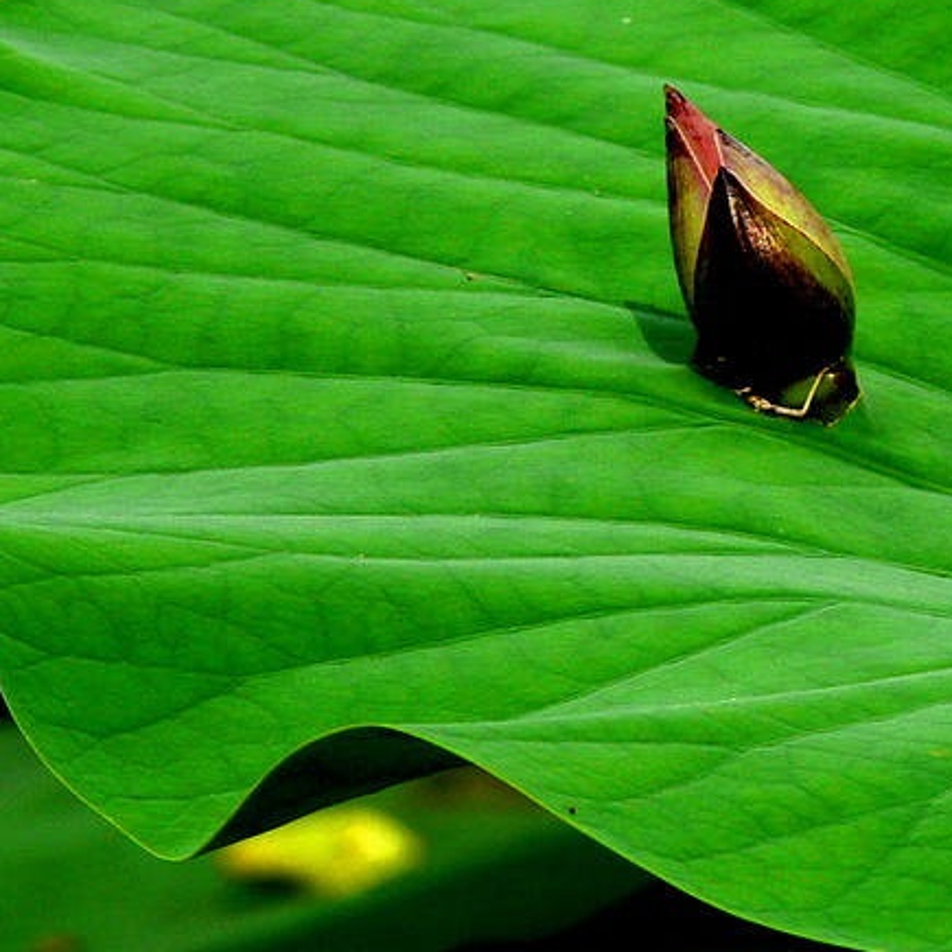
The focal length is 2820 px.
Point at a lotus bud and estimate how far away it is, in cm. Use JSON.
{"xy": [758, 274], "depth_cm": 49.0}
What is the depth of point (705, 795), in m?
0.432
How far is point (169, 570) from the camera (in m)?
0.460
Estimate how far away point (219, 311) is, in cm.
52.0
